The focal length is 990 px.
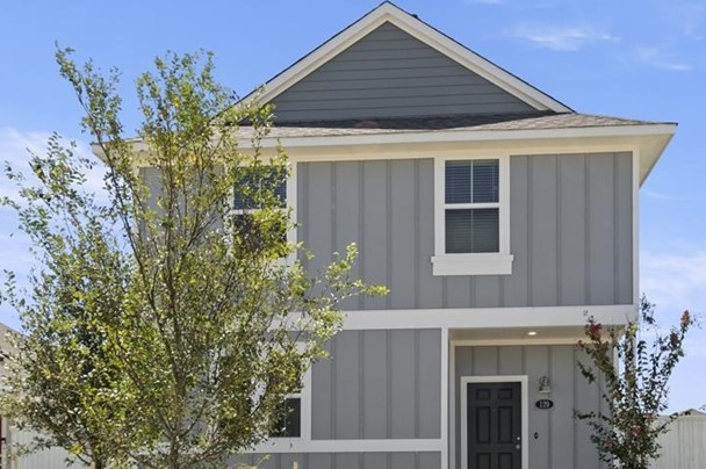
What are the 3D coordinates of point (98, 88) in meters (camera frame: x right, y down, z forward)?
(-2.05, -1.17, 8.19)

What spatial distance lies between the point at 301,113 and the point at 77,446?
360 inches

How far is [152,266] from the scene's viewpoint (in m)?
8.06

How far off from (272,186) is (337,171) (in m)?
6.23

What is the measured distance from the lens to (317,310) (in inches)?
338

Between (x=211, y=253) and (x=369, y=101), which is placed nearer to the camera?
(x=211, y=253)

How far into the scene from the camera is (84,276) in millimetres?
8490

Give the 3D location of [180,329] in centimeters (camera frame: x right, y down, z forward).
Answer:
(-136, 75, 788)

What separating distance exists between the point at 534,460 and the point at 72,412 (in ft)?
25.7

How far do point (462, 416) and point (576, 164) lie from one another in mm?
4466

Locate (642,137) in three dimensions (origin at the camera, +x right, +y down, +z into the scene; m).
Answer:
(4.17, -1.40, 14.14)

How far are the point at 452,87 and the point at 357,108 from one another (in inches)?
64.0

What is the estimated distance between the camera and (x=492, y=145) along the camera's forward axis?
1466cm

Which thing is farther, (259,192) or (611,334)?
(611,334)

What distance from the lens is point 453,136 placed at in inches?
575

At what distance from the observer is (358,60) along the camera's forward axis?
16871 millimetres

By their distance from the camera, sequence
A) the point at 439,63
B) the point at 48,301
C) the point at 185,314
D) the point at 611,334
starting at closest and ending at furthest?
1. the point at 185,314
2. the point at 48,301
3. the point at 611,334
4. the point at 439,63

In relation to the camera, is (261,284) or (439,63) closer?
(261,284)

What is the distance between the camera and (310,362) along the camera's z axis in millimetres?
8726

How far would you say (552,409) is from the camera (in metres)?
15.4

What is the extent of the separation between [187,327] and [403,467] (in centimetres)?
734

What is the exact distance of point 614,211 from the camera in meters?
14.4

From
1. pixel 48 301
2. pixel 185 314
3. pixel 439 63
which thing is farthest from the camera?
pixel 439 63
